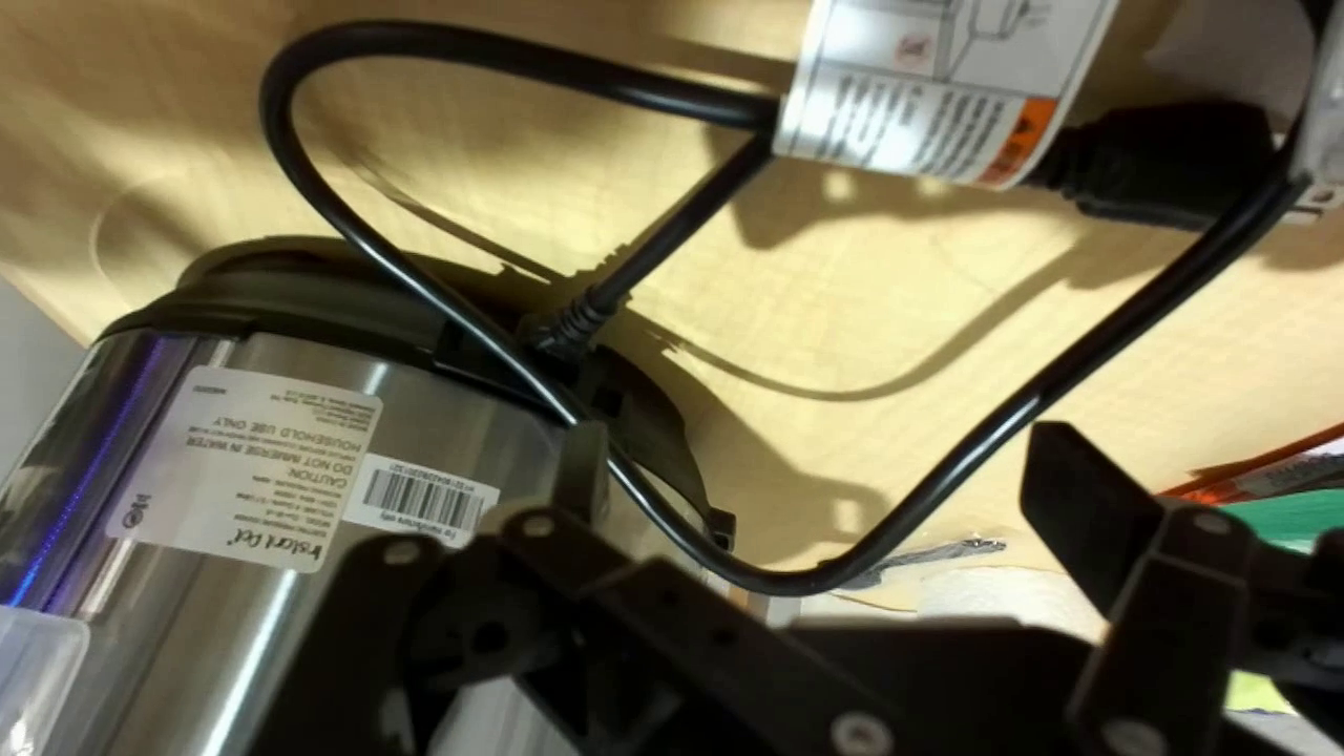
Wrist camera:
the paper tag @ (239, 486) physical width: 0.060 m.
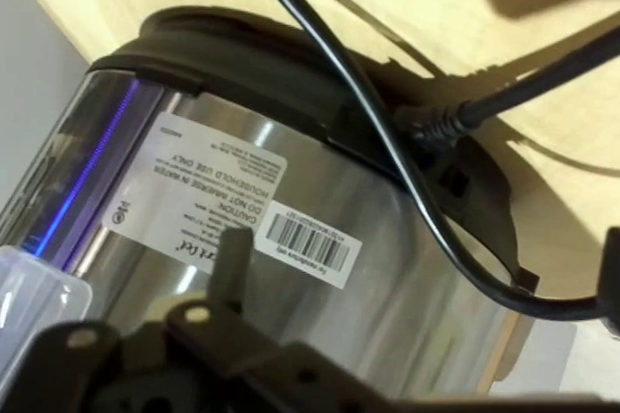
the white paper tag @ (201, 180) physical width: 0.058 m.
